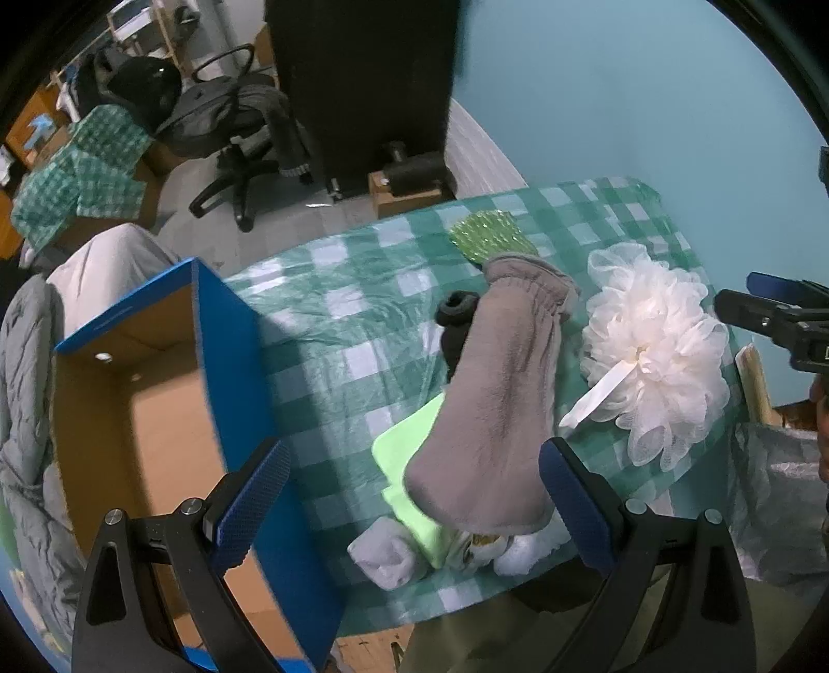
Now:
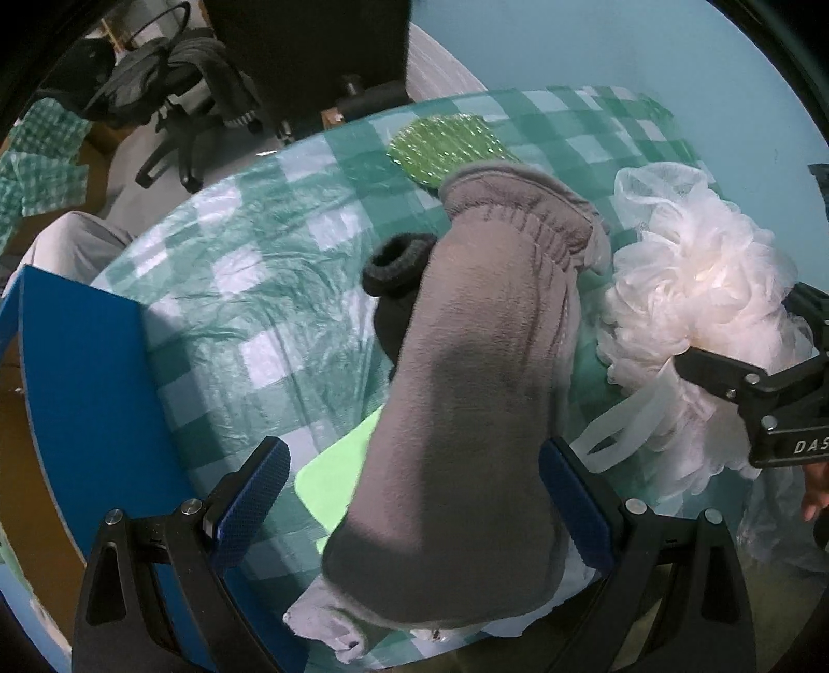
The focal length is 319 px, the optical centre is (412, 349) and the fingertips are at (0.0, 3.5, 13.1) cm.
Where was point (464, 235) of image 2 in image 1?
[496, 293]
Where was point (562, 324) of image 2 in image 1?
[549, 345]
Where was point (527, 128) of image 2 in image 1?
[540, 220]
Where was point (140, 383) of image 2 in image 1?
[257, 367]
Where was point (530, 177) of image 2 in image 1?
[535, 262]
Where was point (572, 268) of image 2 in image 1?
[557, 314]
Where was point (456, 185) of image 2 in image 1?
[493, 264]
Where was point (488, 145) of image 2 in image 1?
[513, 234]
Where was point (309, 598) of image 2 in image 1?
[372, 530]
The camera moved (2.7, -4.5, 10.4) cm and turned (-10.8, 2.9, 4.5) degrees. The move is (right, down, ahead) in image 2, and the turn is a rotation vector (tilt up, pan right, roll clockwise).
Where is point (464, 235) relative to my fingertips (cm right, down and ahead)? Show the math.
In image 1: (496, 293)
Lens distortion: too large to triangulate
Depth ≈ 11.1 cm
Right of the camera ≈ 1.9 cm
Down from the camera ≈ -4.2 cm
Offset = (right, down, depth) − fingertips = (1.9, -4.2, 11.1) − (0.0, 3.5, 13.1) = (1.9, -7.7, -2.0) cm
Between the fingers? no
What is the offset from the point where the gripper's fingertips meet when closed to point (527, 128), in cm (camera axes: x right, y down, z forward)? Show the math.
In image 1: (540, 220)
Lens distortion: too large to triangulate
Depth ≈ 19.7 cm
Right of the camera ≈ 9.1 cm
Down from the camera ≈ -17.6 cm
Offset = (right, down, depth) − fingertips = (9.1, -17.6, 19.7) − (0.0, 3.5, 13.1) = (9.1, -21.1, 6.6) cm
Between the fingers? no
